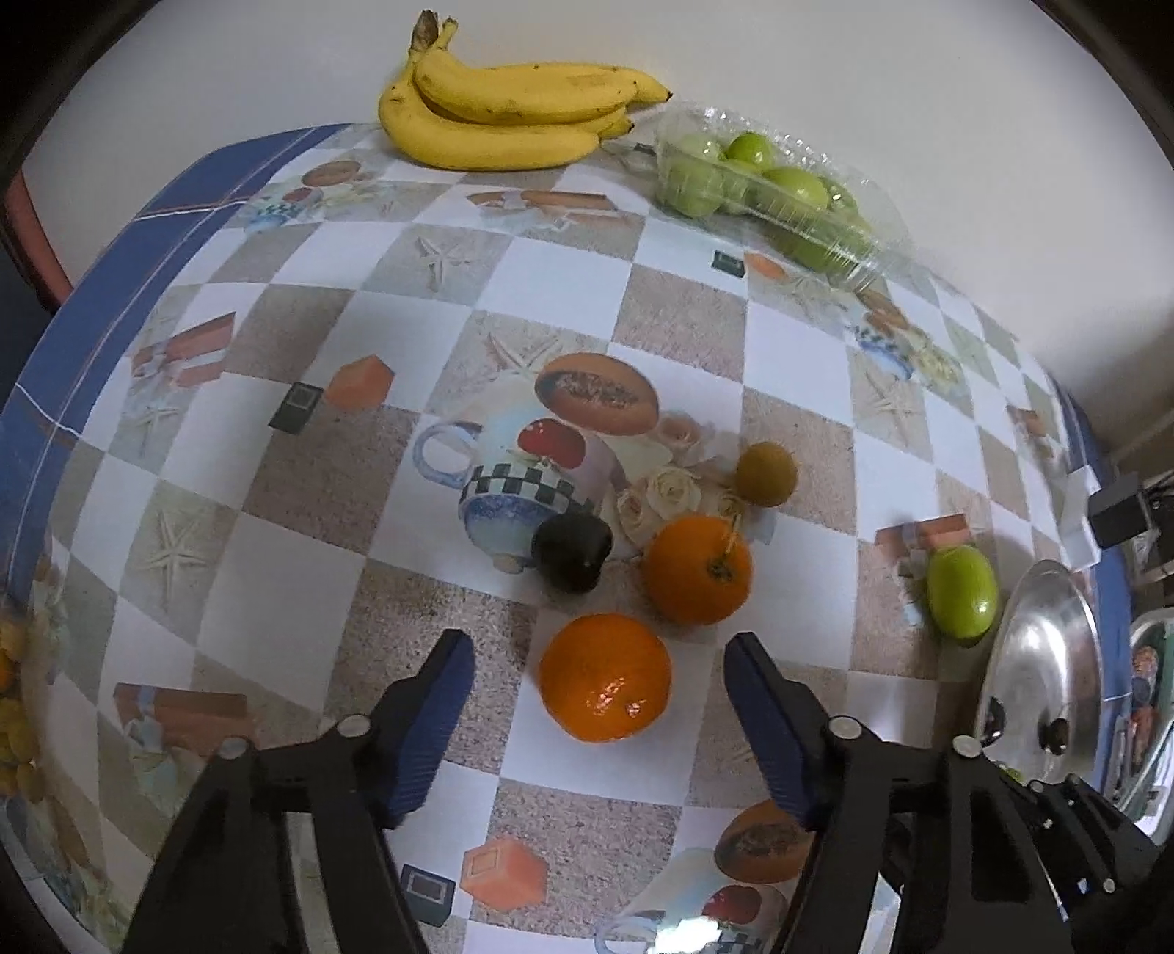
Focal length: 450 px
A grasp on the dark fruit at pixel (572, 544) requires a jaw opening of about 24 mm.
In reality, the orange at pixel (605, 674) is 39 mm wide.
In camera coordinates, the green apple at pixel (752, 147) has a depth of 244 mm.
